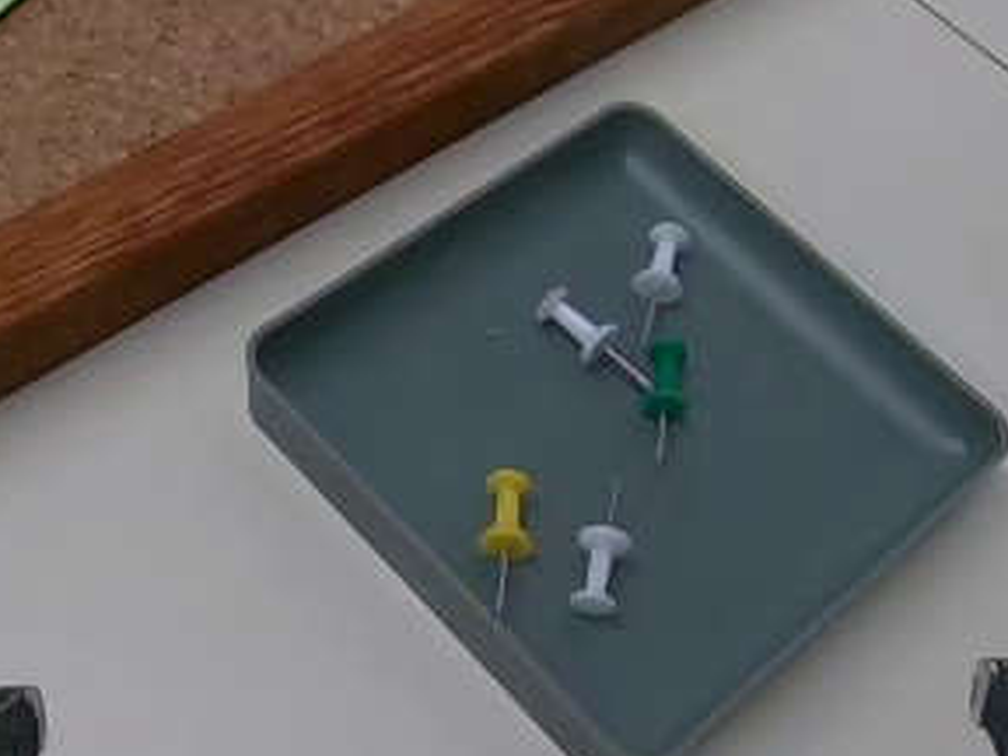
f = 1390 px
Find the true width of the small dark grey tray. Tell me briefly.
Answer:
Close to 8.9 centimeters.
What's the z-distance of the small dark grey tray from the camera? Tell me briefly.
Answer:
Close to 22.4 centimeters.
